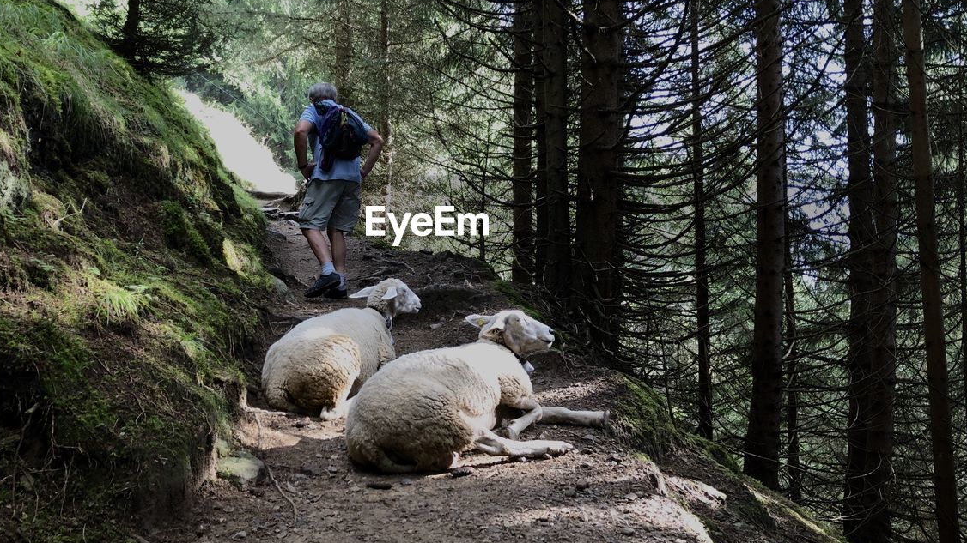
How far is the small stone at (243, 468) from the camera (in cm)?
370.3
